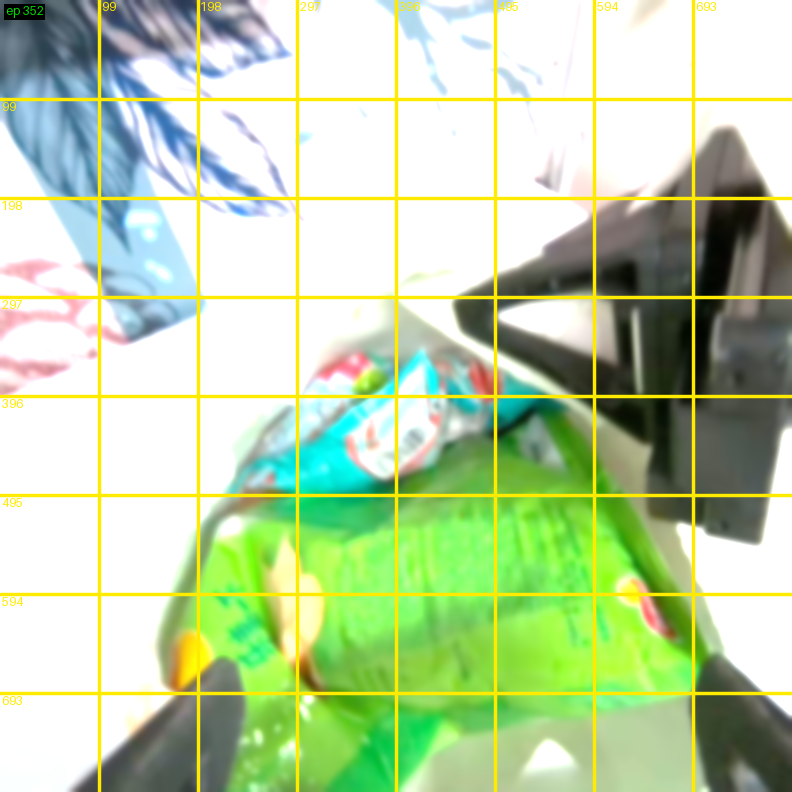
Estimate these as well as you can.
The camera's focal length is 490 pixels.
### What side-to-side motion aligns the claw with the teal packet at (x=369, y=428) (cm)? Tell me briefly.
Something like 4.3 cm left.

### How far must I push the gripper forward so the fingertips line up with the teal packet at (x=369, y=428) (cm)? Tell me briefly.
Roughly 12.8 cm ahead of the tips.

